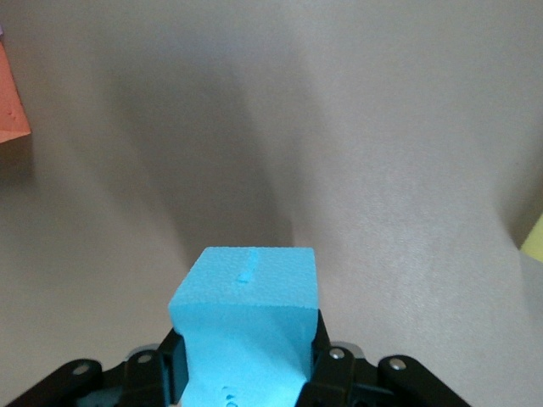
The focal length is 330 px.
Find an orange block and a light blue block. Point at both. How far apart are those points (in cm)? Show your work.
Orange block: at (13, 123), depth ≈ 21.3 cm
Light blue block: at (243, 309), depth ≈ 12.1 cm
Gap across the image ≈ 18.4 cm
Depth gap = 21.3 - 12.1 = 9.2 cm
Straight-line distance = √(gap across the image² + depth gap²) = √(18.4² + 9.2²) = 20.6 cm
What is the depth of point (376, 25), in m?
0.188
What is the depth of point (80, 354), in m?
0.246
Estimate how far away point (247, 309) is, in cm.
12.0
